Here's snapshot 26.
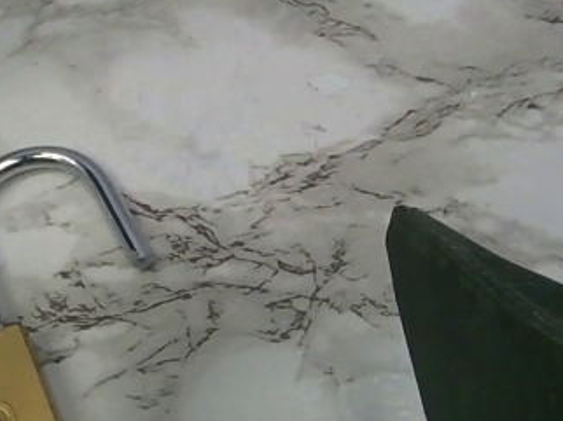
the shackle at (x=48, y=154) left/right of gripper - Left.
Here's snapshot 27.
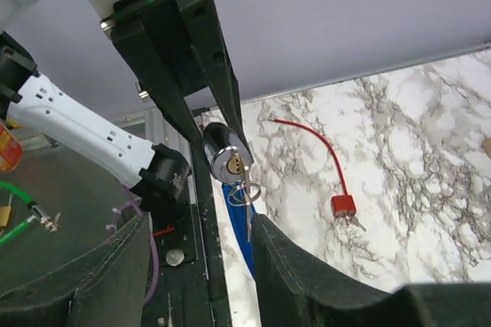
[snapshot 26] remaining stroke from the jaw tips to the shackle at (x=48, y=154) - 65 mm.
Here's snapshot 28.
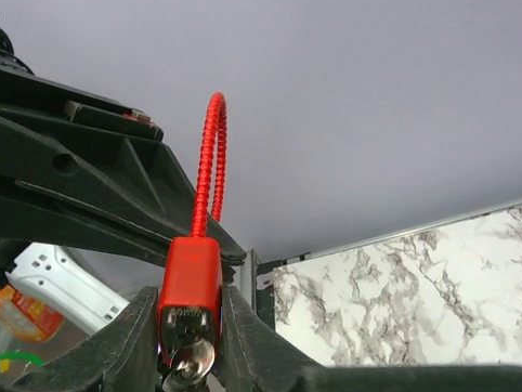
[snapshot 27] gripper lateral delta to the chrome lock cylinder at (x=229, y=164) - Right by 15 mm.
